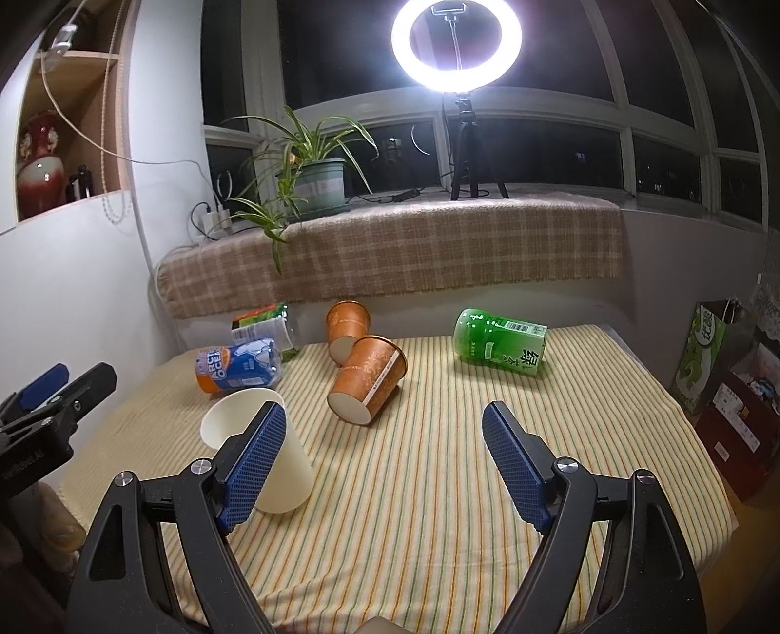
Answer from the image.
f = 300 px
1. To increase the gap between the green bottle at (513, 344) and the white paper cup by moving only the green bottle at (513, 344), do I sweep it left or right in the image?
Right.
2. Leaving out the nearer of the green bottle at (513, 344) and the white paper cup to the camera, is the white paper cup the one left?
No.
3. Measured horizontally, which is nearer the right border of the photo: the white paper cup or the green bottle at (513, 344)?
The green bottle.
